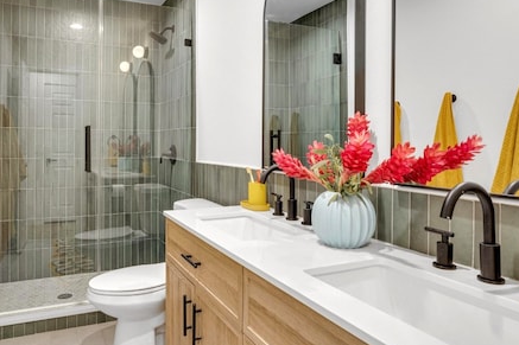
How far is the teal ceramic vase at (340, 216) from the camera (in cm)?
122.0
